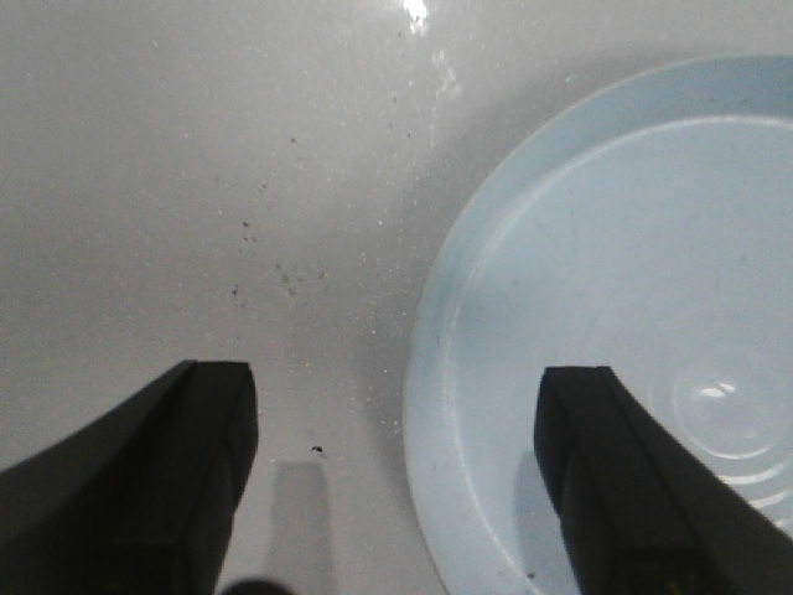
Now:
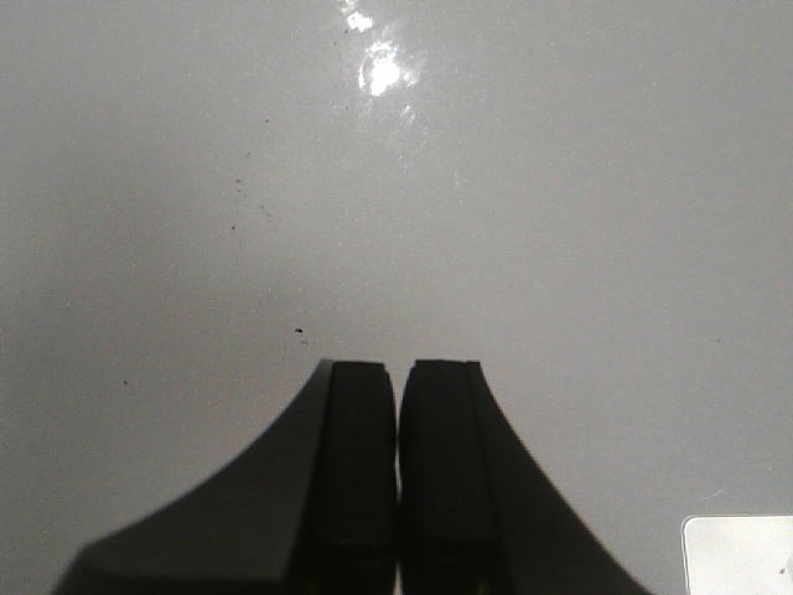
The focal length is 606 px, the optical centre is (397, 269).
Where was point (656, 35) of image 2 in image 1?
out of view
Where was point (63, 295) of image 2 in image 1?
[8, 359]
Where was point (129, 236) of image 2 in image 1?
[100, 286]
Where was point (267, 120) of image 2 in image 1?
[298, 144]
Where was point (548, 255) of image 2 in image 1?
[666, 383]
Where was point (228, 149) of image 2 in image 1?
[242, 179]
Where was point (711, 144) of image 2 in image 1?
out of view
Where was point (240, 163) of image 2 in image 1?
[258, 201]
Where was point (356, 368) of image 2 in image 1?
on the gripper
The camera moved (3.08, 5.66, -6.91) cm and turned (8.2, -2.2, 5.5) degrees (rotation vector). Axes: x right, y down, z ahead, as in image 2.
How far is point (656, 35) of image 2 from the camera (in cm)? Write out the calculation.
Same point in image 1: out of view, so can't triangulate
Estimated depth: about 25.5 cm
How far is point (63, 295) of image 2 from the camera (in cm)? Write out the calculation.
Same point in image 1: (8, 359)
Lens distortion: small
Without the rotation = (8, 359) rotated by (-8.2, 2.2, -5.5) degrees = (41, 484)
Shift in y = 484 - 295 = 189 px
Pixels from centre = 484 - 269 = 215 px
Depth = (focal length * move down - pixels from centre * move ahead) / shift = (606 * 5.66 - 215 * (-6.91)) / 189 = (3429.96 - (-1485.65)) / 189 = 4915.61 / 189 = 26.0 cm
